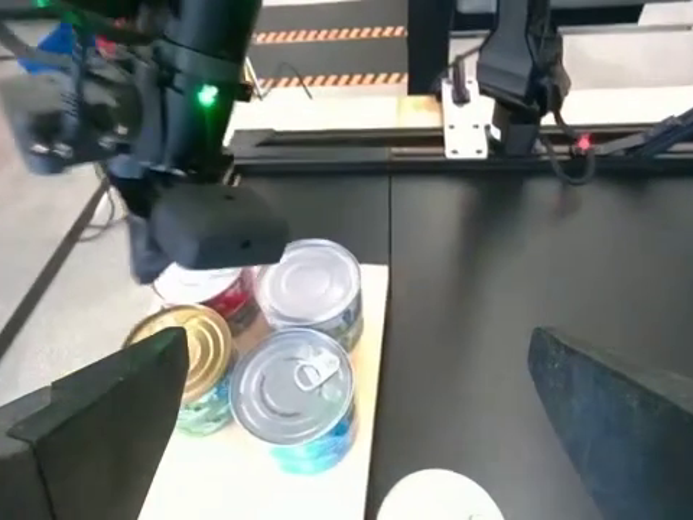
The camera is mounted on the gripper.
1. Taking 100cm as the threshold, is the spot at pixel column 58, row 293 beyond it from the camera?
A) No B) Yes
B) Yes
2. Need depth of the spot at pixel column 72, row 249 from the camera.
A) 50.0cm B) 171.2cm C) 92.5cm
B) 171.2cm
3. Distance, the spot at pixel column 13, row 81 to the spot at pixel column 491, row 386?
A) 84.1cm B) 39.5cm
B) 39.5cm
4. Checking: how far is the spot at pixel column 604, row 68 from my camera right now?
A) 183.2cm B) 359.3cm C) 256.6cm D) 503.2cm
A) 183.2cm
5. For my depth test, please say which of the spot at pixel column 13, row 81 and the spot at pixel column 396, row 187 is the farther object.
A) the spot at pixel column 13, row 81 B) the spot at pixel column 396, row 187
B) the spot at pixel column 396, row 187
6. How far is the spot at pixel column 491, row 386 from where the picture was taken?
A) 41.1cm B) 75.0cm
A) 41.1cm
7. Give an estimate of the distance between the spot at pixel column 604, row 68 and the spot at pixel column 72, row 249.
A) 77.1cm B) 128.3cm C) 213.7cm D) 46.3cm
C) 213.7cm
